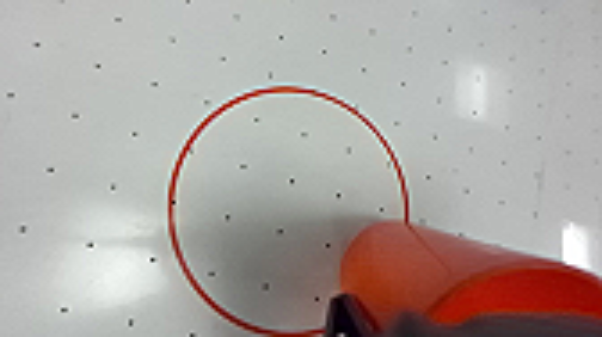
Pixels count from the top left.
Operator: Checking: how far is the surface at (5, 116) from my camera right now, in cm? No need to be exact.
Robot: Around 14 centimetres
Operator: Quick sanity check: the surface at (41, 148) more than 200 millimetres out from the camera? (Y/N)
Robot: N
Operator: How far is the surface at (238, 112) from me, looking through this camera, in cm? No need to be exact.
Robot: Around 17 centimetres
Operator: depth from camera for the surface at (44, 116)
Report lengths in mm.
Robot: Around 144 millimetres
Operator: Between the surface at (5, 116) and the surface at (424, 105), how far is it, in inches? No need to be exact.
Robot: Around 8 inches
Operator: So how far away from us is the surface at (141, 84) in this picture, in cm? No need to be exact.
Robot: Around 16 centimetres
